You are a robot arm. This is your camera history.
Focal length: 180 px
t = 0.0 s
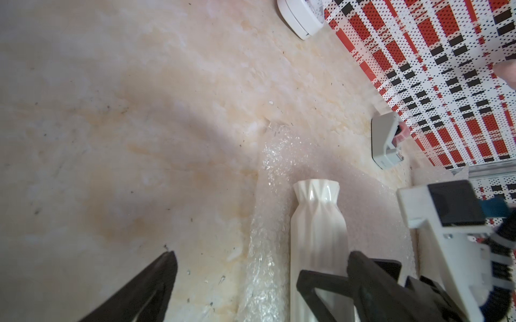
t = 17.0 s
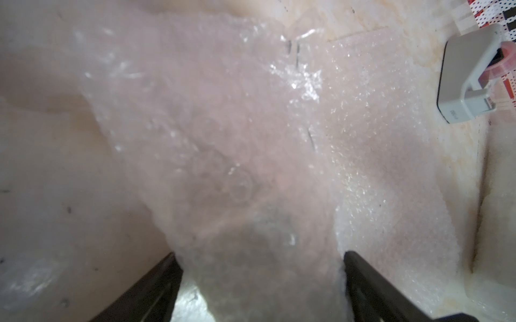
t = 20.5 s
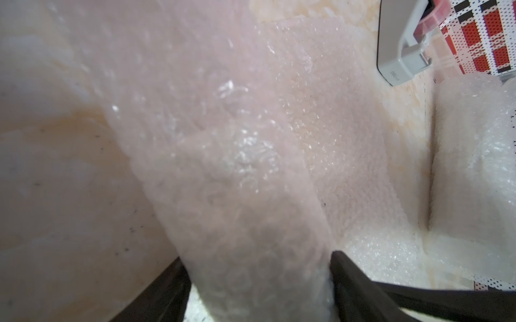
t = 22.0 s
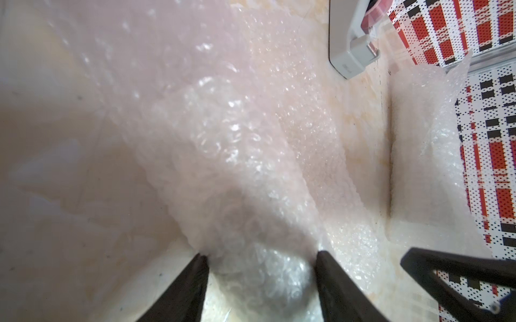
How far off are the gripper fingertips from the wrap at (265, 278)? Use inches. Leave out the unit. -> 0.5
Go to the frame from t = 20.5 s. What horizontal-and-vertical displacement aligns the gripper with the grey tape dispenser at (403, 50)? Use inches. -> right 6.7, then up 3.9
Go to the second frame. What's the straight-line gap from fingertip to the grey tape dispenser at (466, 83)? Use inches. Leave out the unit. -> 13.1
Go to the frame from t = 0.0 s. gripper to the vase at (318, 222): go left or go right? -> right
